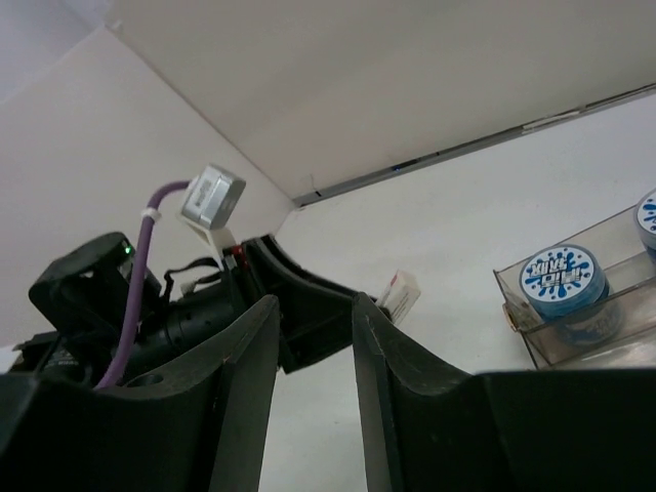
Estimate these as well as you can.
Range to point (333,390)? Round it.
0.54m.
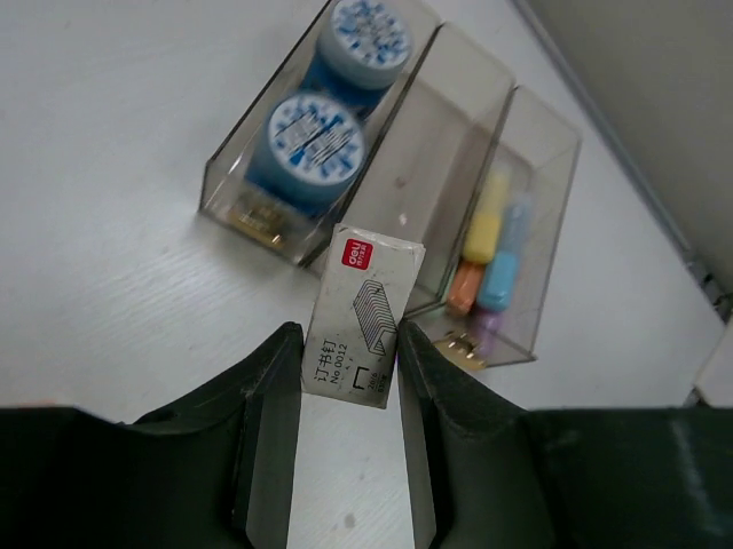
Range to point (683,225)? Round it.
0.56m.
